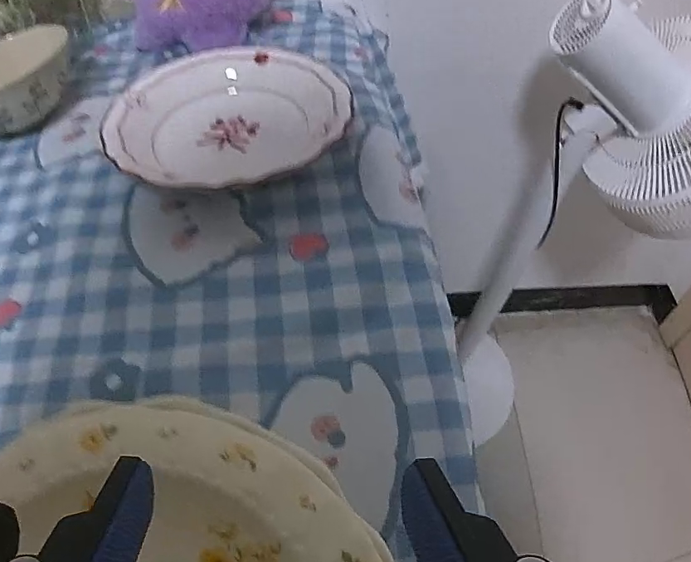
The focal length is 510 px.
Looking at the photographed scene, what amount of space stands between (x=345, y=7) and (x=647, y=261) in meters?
0.91

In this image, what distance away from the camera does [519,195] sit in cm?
83.8

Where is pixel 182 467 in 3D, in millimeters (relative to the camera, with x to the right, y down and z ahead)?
(-61, 70, 176)

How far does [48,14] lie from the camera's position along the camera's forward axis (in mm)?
393

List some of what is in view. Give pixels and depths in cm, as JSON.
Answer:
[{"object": "white fan", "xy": [670, 118], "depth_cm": 44.5}]

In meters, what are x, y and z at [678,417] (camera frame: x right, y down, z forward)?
(0.823, 0.295, 1.018)

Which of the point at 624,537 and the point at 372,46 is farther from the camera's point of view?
the point at 624,537

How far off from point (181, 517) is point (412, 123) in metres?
0.63

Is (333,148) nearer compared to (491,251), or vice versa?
(333,148)

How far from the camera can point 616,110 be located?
1.573ft

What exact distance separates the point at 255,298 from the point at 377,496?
126mm

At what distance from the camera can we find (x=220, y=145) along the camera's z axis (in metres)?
0.35

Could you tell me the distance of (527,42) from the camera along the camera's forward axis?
601mm

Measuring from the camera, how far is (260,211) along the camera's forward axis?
32.1 cm

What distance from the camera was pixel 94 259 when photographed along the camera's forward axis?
0.29 m

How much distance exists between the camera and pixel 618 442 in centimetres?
98.3

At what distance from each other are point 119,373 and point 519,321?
1.05 meters

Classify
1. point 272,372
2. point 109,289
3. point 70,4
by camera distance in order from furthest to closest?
point 70,4, point 109,289, point 272,372
